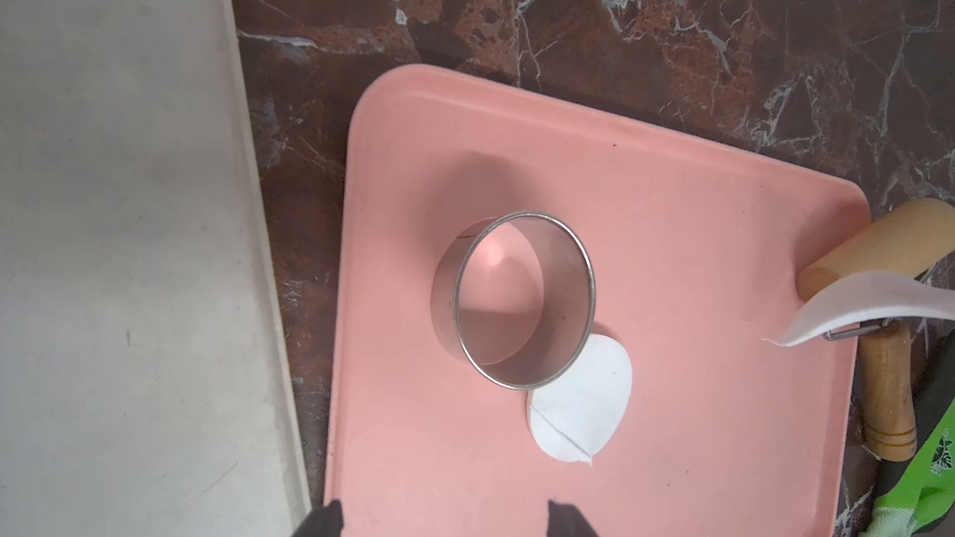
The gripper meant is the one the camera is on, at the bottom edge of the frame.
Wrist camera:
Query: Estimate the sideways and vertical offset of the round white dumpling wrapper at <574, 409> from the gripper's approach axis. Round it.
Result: The gripper should go 3in to the right and 3in down.
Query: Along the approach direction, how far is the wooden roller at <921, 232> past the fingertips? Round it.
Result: Roughly 8in ahead of the tips.
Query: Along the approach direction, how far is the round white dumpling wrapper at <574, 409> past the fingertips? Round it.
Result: Roughly 5in ahead of the tips.
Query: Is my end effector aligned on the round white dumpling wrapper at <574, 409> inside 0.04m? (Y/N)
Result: N.
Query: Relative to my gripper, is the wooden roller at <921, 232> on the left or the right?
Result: Right!
